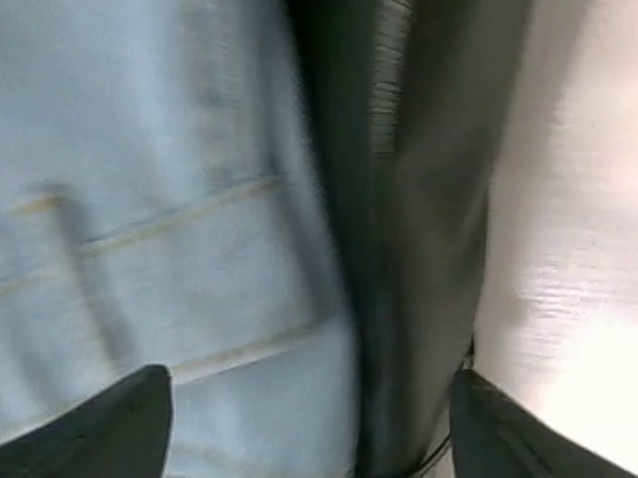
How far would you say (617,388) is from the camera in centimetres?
20.9

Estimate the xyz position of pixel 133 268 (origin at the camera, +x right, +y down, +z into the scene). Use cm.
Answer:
(-5.1, 0.8, 19.6)

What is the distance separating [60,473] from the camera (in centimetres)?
9.0

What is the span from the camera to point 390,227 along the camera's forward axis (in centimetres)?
16.0

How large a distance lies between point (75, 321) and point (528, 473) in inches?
6.12

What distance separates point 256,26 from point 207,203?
0.04 meters

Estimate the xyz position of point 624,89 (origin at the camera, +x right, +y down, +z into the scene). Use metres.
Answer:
(0.078, -0.038, 0.182)

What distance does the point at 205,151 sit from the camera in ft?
0.59

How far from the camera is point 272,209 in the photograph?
17.5 cm

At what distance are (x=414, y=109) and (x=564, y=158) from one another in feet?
0.21

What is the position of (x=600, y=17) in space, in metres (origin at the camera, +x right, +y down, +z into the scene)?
(0.071, -0.055, 0.180)

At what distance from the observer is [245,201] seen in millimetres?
177

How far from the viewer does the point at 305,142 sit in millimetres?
173

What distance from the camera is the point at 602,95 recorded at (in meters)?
0.19

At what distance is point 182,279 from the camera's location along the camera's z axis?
18.9cm

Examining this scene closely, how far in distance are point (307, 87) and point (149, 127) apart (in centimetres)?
4.4

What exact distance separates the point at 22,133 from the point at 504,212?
140mm

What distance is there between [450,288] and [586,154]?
55 mm
